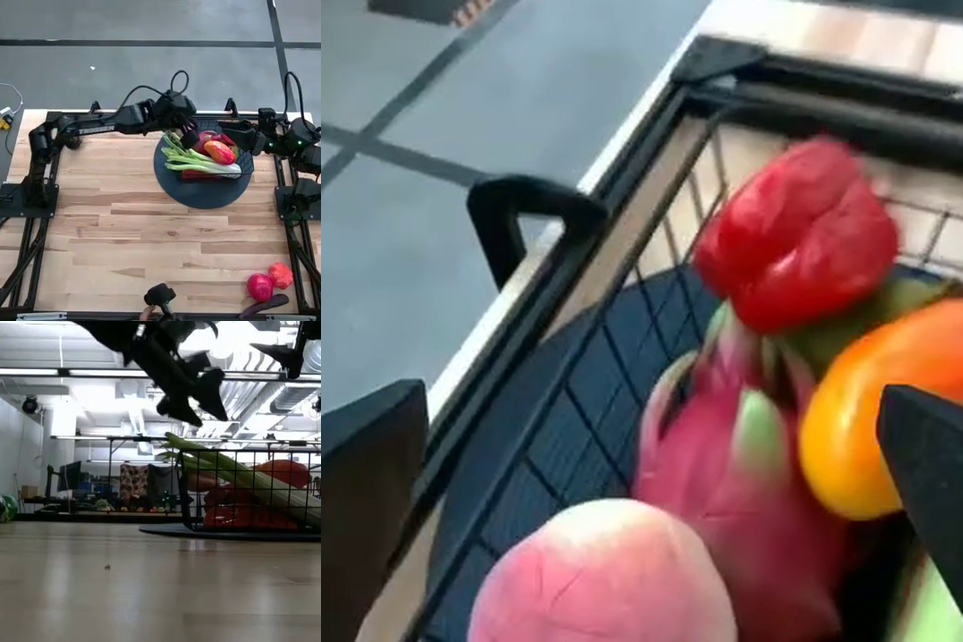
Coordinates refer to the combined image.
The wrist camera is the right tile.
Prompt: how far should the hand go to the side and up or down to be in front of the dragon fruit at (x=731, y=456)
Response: 3.1 cm right / 6.5 cm down

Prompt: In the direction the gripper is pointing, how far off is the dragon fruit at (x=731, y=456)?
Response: 8.3 cm

